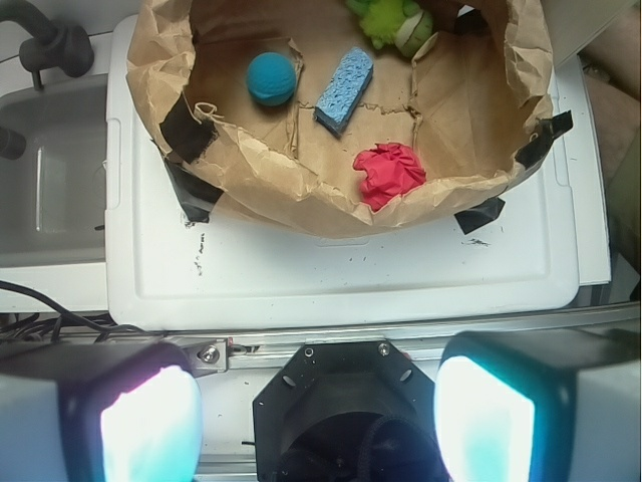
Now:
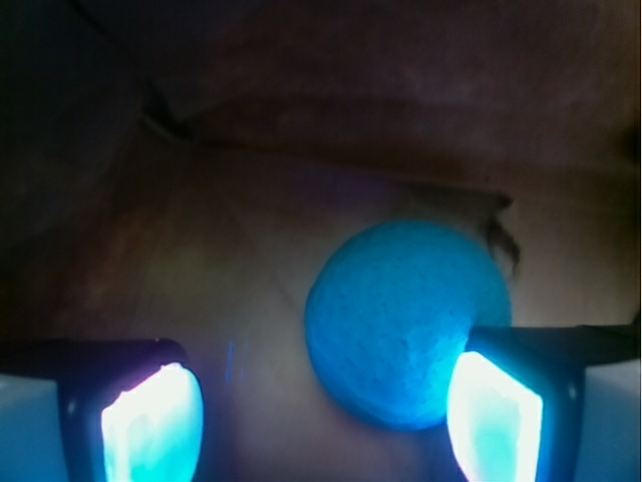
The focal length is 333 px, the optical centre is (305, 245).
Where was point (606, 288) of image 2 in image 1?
[330, 62]
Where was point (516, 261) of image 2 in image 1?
[303, 60]
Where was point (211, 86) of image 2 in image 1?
[207, 24]
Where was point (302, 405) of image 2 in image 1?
[252, 110]
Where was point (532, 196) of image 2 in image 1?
[307, 41]
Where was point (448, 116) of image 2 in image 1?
[277, 21]
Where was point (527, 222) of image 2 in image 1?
[306, 49]
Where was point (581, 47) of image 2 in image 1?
out of view
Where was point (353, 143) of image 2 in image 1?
[252, 35]
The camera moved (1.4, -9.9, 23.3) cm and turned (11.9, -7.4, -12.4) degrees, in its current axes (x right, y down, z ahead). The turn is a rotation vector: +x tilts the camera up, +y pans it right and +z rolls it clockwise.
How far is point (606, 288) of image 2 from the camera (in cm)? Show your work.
Match in image 1: (330, 62)
Lens distortion: too large to triangulate
Depth ~ 7.7 cm
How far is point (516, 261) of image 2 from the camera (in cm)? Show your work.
Match in image 1: (303, 60)
Lens distortion: too large to triangulate
Depth ~ 8.2 cm
